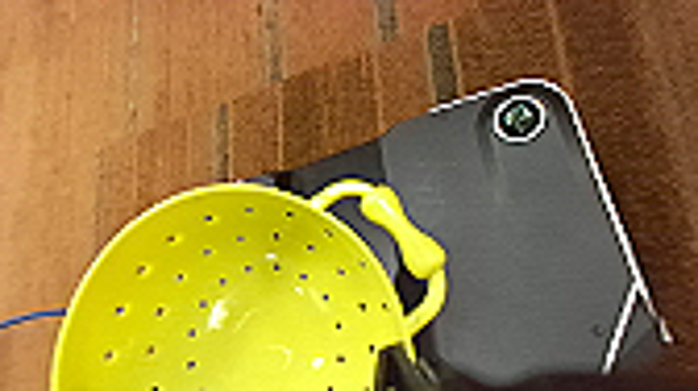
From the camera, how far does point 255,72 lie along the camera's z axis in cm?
102.1

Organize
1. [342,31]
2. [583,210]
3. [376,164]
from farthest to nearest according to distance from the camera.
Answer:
[342,31] > [376,164] > [583,210]

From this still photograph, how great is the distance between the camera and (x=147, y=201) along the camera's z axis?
3.768 feet

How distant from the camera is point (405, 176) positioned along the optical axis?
0.491m

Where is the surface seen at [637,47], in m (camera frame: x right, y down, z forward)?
(0.489, -0.250, 0.633)

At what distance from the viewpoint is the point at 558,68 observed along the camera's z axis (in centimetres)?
68.2

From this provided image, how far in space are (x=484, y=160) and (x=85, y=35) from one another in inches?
65.76

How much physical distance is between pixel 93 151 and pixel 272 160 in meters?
0.804

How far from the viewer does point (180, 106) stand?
3.749 feet

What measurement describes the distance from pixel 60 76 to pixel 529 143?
5.892 feet

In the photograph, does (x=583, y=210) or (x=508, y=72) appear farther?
(x=508, y=72)

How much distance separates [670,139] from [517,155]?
0.358 m

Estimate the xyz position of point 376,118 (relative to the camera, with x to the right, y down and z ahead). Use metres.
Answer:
(0.062, -0.171, 0.837)

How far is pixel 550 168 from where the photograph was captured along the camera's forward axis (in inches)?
16.49

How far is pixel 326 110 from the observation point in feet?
2.950

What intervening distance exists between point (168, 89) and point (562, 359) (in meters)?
1.227

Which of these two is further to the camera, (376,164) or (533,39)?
(533,39)

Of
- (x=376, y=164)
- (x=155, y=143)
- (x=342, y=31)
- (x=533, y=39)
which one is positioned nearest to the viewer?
(x=376, y=164)

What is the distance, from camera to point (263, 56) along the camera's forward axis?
39.95 inches

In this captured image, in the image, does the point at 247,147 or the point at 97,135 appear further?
the point at 97,135

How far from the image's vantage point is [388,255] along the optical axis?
467 millimetres

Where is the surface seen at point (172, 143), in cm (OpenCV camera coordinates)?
(-53.0, -15.7, 113.3)

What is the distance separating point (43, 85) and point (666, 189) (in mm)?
2072
